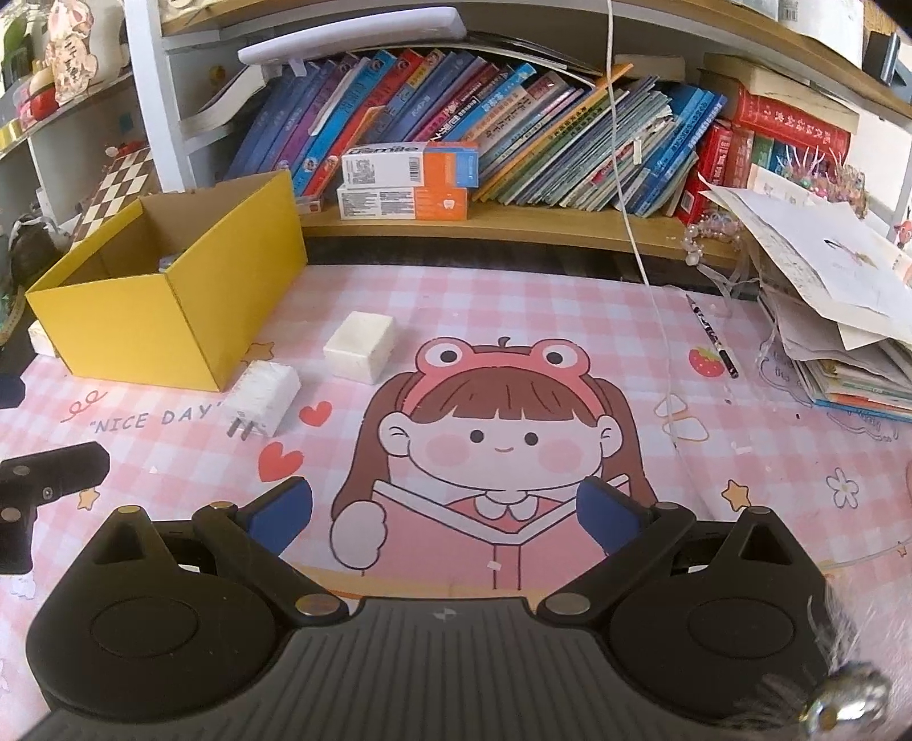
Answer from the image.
How wide should I open the fingers to get around the white foam block @ column 359, row 348? Answer: 0.047 metres.
